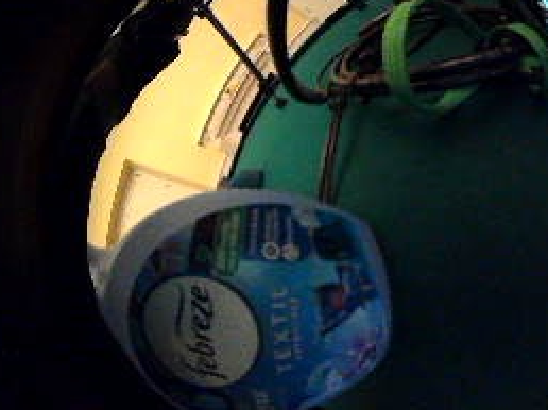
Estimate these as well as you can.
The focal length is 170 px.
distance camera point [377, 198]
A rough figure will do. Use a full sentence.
The estimated depth of point [377, 198] from the camera is 93 millimetres.

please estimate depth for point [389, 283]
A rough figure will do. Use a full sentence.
The distance from the camera to point [389, 283] comes out to 70 millimetres.

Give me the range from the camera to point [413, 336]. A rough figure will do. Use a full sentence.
By my estimate, point [413, 336] is 48 millimetres from the camera.

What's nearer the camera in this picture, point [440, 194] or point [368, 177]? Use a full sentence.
Of point [440, 194] and point [368, 177], the one in front from the camera's view is point [440, 194].

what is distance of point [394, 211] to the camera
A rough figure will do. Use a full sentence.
By my estimate, point [394, 211] is 79 millimetres from the camera.

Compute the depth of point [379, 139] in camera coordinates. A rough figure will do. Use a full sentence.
In this image, the depth of point [379, 139] is roughly 100 millimetres.

